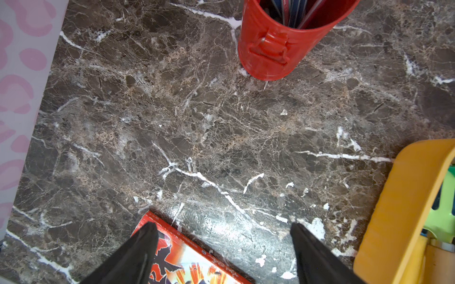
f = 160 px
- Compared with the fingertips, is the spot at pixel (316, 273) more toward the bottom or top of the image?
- Bottom
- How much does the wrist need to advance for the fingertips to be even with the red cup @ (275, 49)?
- Approximately 3.9 in
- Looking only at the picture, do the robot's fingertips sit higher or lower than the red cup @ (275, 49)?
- Lower
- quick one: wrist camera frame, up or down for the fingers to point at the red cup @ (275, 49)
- Up
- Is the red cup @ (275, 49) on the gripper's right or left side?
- Right
